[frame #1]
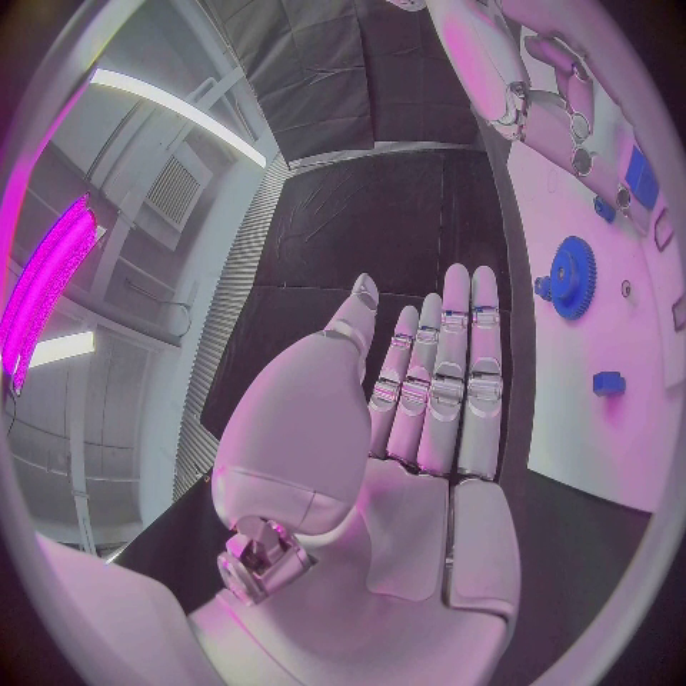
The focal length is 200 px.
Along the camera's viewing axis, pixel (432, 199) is 2.5 ft out.
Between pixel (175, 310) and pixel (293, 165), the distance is 4.8 ft.
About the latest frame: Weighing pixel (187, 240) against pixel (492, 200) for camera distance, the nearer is pixel (492, 200).
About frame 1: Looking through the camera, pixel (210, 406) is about 3.0 ft away.
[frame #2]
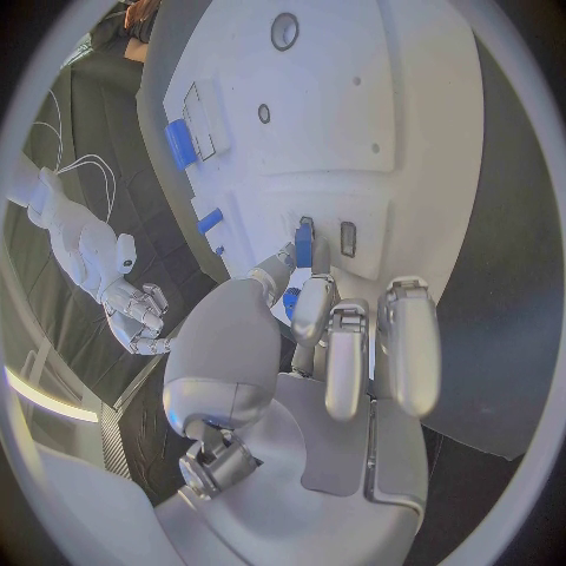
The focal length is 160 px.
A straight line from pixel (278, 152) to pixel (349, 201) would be 0.2 ft long.
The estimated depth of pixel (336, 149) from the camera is 0.3 ft.
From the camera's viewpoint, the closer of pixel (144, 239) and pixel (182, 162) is pixel (182, 162).
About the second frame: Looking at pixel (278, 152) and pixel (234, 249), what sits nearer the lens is pixel (278, 152).
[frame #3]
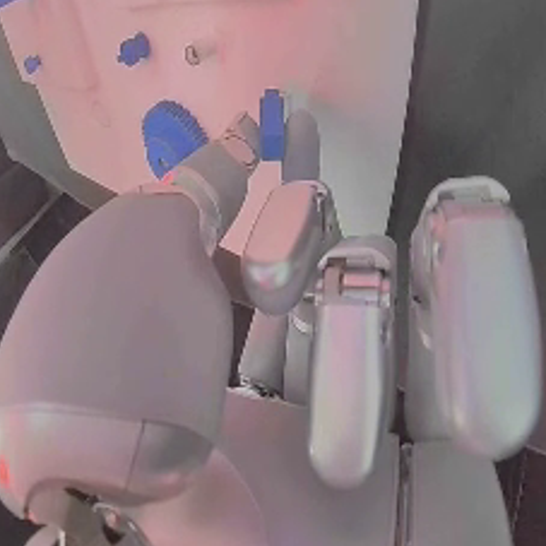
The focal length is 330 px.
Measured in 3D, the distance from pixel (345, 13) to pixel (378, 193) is 0.2 ft.
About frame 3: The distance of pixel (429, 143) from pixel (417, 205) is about 0.1 ft.
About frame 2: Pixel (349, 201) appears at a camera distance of 0.3 ft.
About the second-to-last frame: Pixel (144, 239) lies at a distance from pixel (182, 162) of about 3.1 ft.
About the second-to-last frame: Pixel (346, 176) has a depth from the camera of 0.3 ft.
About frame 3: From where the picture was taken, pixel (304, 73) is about 0.4 ft away.
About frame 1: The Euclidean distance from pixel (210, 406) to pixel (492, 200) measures 5.5 ft.
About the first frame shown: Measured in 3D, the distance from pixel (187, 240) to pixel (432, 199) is 6.8 ft.
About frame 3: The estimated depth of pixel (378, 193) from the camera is 0.5 ft.
